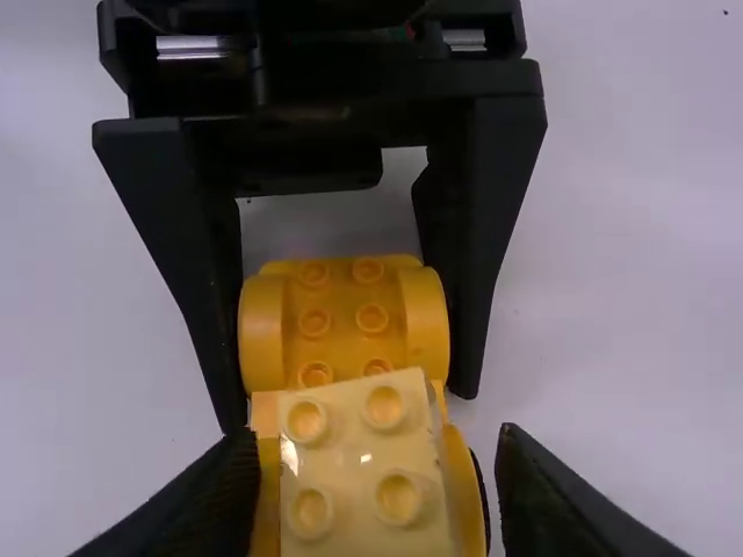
**Question:** Looking down from my wrist, is the yellow block at (320, 322) off to my left? Write 1 for yes and 0 for no.
**Answer:** 1

**Question:** Please estimate how far the yellow block at (320, 322) lies ahead of the gripper tips along its pointing axis.
**Answer:** approx. 0.037 m

